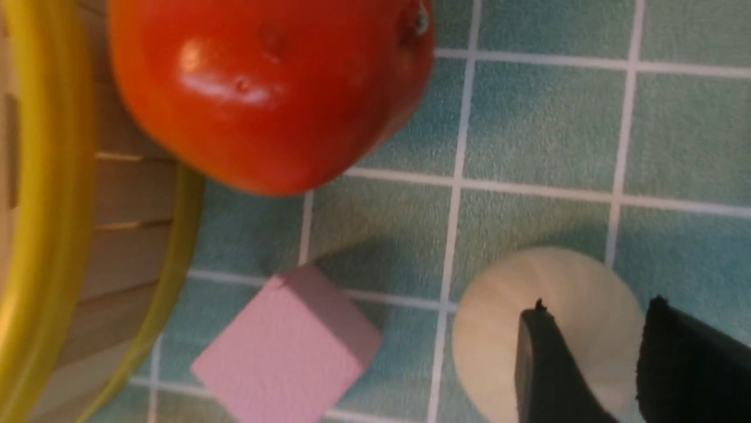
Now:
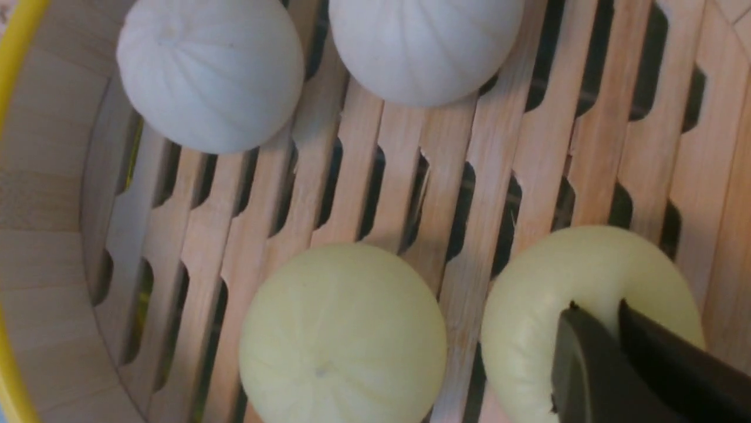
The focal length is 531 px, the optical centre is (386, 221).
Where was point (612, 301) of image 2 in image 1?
moved
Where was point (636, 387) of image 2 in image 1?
on the gripper
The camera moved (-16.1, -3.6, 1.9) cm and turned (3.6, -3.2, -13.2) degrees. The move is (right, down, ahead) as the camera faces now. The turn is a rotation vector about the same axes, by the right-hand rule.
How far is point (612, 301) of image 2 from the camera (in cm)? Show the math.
Same point in image 1: it moved, so can't triangulate
Depth by eye ≈ 10.8 cm
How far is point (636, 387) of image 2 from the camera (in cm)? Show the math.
Same point in image 1: it moves with the camera, so can't triangulate
Depth by eye ≈ 8.2 cm
